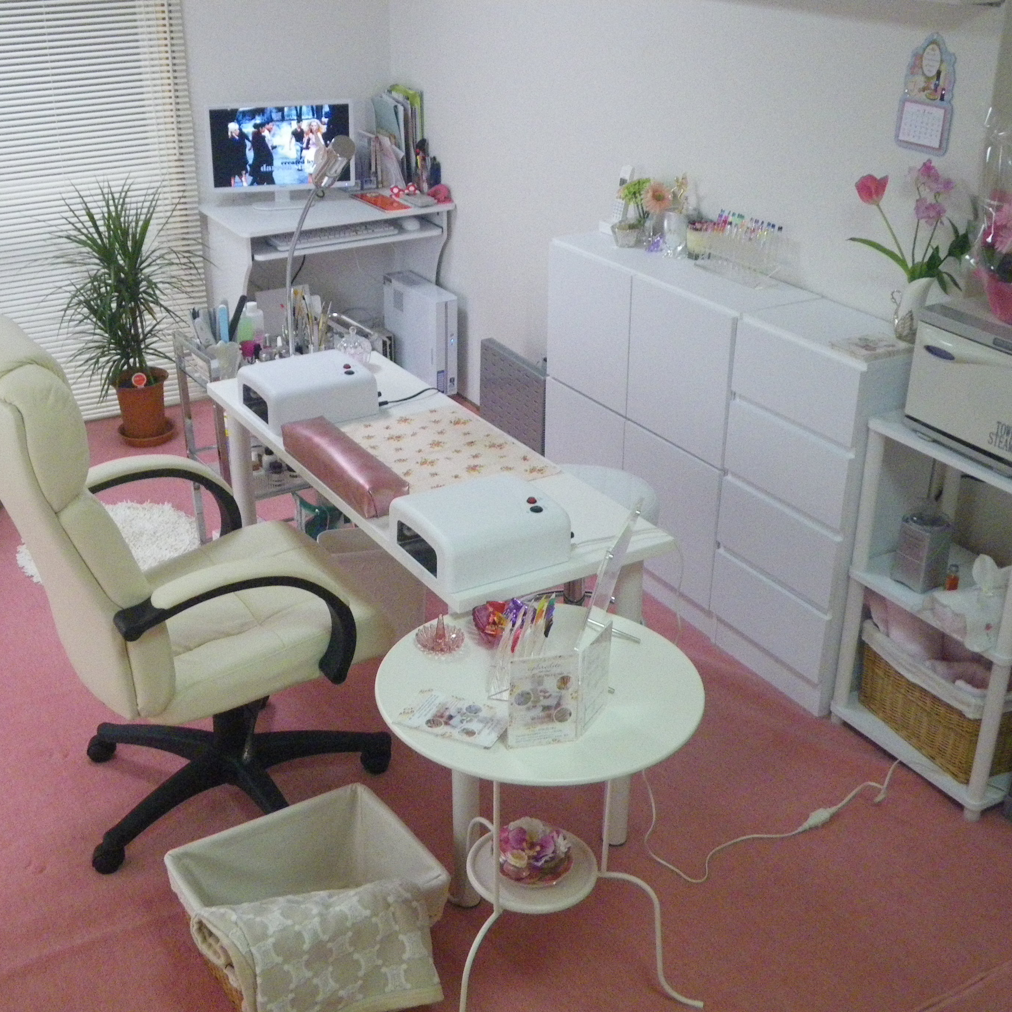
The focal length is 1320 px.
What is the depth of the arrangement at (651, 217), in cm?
360.2
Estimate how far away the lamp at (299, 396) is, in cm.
300.9
